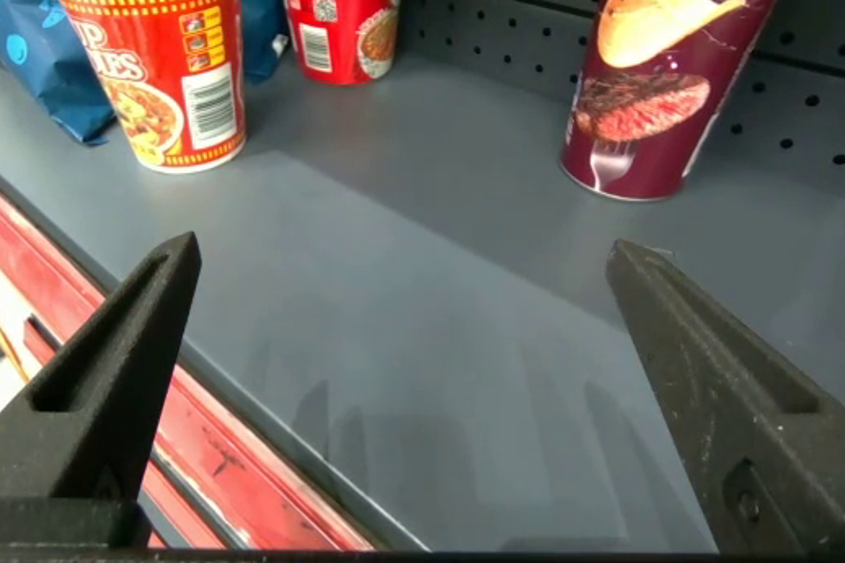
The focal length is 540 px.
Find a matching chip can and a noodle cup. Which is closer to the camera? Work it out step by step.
Matching chip can: pixel (677, 26), depth ≈ 21.9 cm
Noodle cup: pixel (341, 8), depth ≈ 32.0 cm
Compare the depths: 21.9 < 32.0
Answer: matching chip can
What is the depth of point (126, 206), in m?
0.271
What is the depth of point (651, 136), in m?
0.254
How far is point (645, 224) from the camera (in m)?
0.271
